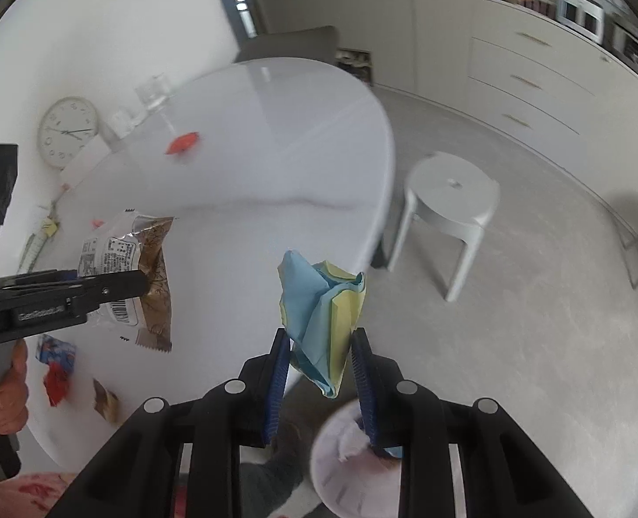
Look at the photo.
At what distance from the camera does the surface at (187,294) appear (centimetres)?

29.5 cm

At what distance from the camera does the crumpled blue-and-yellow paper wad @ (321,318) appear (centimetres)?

11.2 cm

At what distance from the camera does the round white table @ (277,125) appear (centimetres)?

43.7 cm

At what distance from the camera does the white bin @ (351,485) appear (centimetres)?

39.8 cm

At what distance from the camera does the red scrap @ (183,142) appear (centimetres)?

45.0 cm

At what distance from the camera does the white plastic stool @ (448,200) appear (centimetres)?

67.1 cm

